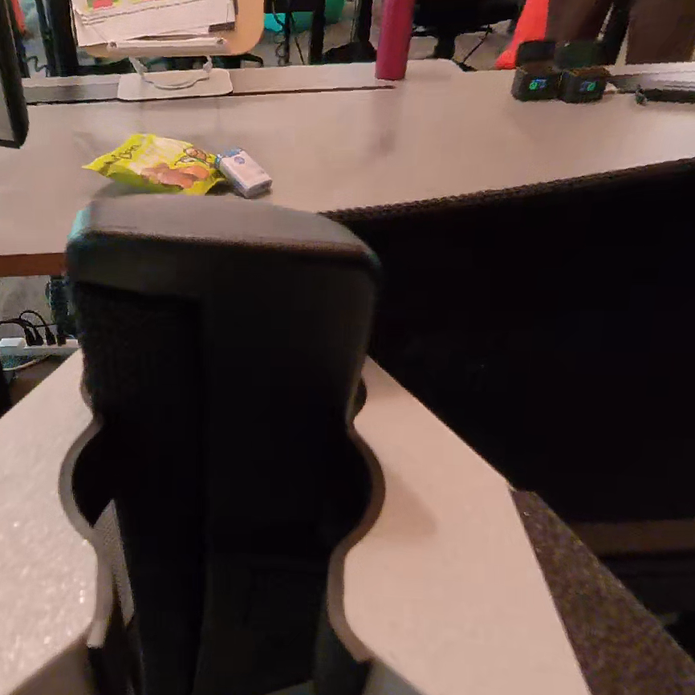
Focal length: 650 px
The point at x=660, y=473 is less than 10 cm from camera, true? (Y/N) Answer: N
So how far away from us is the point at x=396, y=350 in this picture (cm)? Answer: Roughly 15.6 cm.
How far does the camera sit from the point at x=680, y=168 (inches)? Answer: Looks like 6.5 in.
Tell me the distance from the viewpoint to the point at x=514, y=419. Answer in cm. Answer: 19.7 cm or so.
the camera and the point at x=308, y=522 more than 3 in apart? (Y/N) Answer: Y
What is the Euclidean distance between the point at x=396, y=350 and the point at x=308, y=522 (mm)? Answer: Close to 54 mm.
